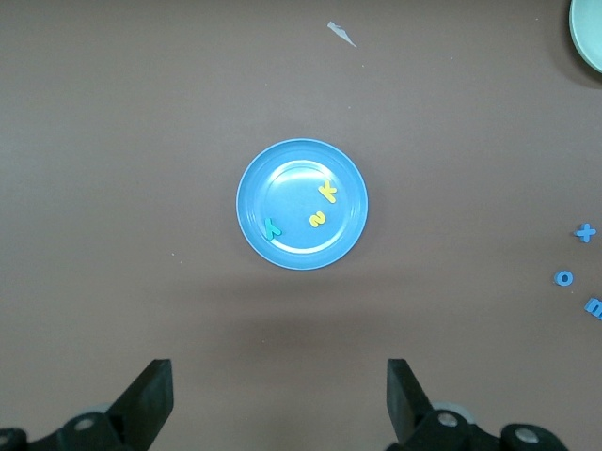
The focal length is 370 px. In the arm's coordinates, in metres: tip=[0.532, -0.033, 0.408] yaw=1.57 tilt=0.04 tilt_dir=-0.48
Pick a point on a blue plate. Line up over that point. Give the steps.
Blue plate: pixel (302, 197)
Going straight down, the gripper lands at: (302, 237)
Offset right in the image ≈ 0.001 m
Offset up in the image ≈ 0.062 m
Image right, in the arm's axes = (cos(yaw), sin(yaw)) = (cos(1.57), sin(1.57)) = (0.001, 1.000)
Image up, in the arm's axes = (-sin(yaw), cos(yaw)) = (-1.000, 0.001)
Move = offset right * image right + offset up * image up = 0.001 * (0.001, 1.000) + 0.062 * (-1.000, 0.001) = (-0.062, 0.001) m
Goal = tip + move = (0.532, -0.033) + (-0.062, 0.001) = (0.470, -0.032) m
Distance to move = sqrt((-0.062)^2 + 0.001^2) = 0.062 m
Lined up to begin with (within 0.02 m)? 0.062 >= 0.02, so no
